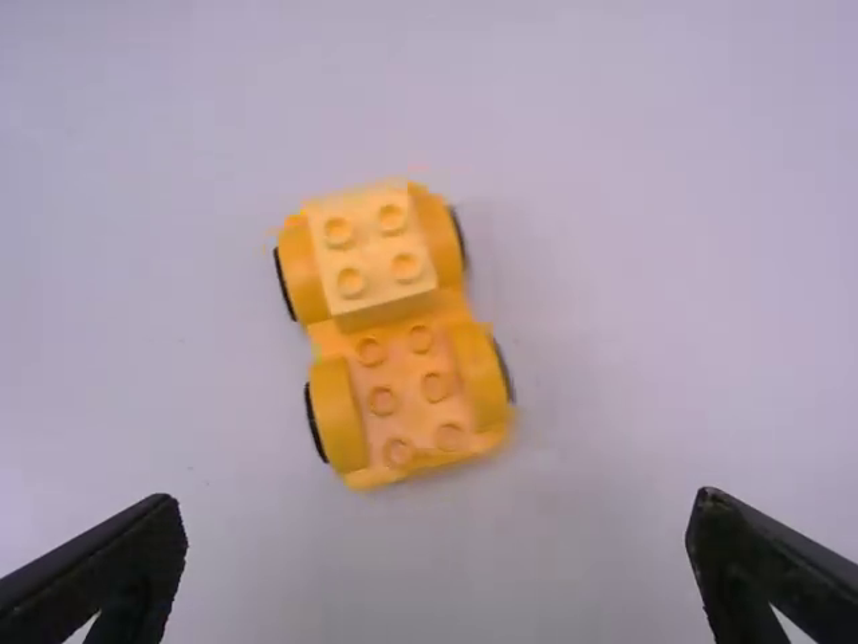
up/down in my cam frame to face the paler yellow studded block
Shift up.
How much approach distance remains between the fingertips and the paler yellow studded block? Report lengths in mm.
78 mm ahead.
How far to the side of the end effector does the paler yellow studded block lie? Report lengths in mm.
Should be 18 mm left.
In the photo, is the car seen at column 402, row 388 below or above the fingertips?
In the photo, the car seen at column 402, row 388 is above the fingertips.
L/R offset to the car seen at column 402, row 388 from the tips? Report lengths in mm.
About 9 mm left.
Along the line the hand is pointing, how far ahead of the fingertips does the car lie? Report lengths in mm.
About 65 mm along the axis.
